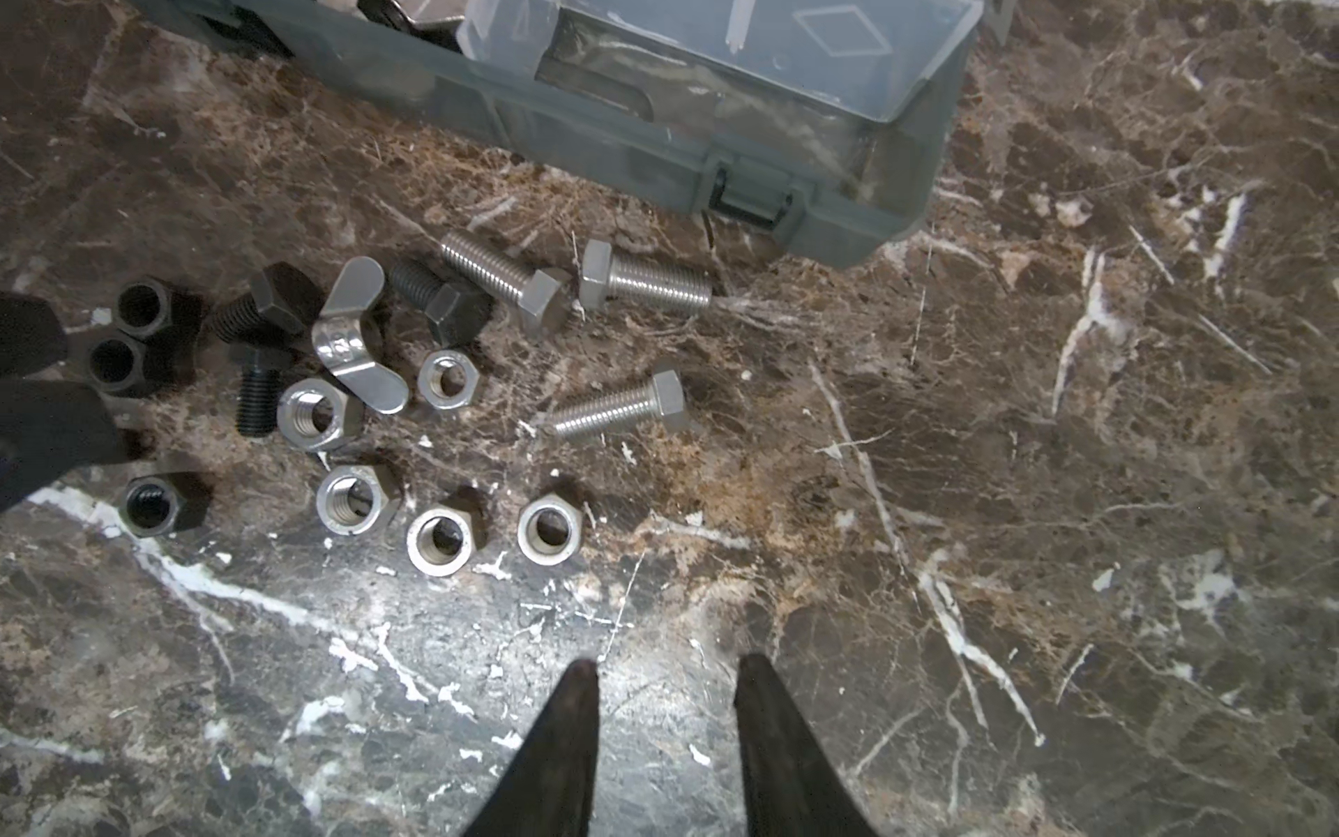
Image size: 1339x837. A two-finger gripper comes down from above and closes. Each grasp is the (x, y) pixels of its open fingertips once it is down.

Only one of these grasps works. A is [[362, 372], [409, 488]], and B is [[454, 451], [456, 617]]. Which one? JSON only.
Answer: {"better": "B", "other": "misses"}

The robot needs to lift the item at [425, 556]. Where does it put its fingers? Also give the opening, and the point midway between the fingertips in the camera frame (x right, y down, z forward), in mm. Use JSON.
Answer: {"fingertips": [[429, 476], [476, 592]], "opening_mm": 46, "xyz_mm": [-82, 43, 182]}

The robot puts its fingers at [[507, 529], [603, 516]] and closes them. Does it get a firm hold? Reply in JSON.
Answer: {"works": true}

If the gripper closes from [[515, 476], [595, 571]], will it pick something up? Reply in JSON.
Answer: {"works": true}

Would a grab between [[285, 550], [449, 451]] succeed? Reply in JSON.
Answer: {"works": true}

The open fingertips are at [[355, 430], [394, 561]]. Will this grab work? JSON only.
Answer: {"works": false, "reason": "blocked"}

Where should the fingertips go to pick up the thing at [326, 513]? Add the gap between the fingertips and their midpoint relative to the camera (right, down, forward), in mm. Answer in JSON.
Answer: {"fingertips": [[313, 515], [420, 482]], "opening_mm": 41, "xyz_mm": [-115, 30, 181]}

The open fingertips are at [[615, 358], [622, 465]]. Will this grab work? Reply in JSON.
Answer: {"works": true}

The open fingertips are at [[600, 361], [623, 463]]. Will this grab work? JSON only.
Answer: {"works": true}

